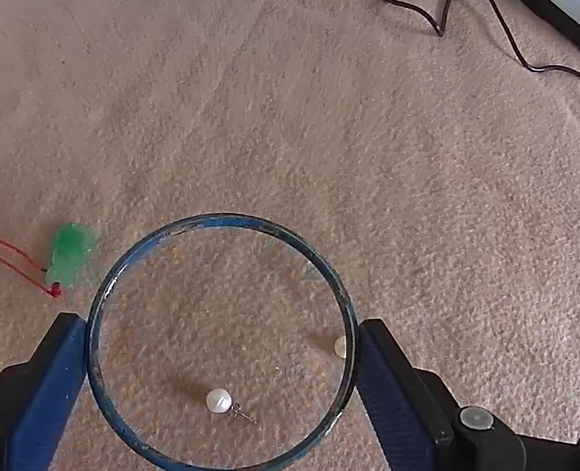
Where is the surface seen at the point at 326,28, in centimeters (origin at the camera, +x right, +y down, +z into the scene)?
(2.5, -12.3, 26.4)

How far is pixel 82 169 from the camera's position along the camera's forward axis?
19.7 centimetres

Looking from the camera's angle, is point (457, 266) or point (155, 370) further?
point (457, 266)

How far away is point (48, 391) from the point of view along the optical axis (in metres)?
0.085

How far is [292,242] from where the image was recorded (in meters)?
0.133

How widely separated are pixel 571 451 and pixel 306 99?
20.1 centimetres

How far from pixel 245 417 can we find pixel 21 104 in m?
0.190

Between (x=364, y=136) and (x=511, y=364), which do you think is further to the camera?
(x=364, y=136)

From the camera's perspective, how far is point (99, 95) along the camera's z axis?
0.716ft

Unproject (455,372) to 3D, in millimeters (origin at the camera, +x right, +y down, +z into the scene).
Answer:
(68, 56, 179)

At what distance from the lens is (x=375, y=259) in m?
0.197

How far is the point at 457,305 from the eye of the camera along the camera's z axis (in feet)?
0.627

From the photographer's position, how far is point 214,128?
0.713 feet

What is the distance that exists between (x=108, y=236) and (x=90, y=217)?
13mm

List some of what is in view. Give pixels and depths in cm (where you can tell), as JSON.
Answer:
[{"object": "blue bangle", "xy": [221, 219]}, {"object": "pearl earring", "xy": [220, 402], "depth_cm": 15.7}, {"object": "green jade pendant", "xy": [71, 253], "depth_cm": 17.8}]

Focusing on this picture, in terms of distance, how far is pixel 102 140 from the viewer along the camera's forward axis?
0.675 feet

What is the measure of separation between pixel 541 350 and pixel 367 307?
0.284 feet

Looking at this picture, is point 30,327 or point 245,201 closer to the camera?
point 30,327
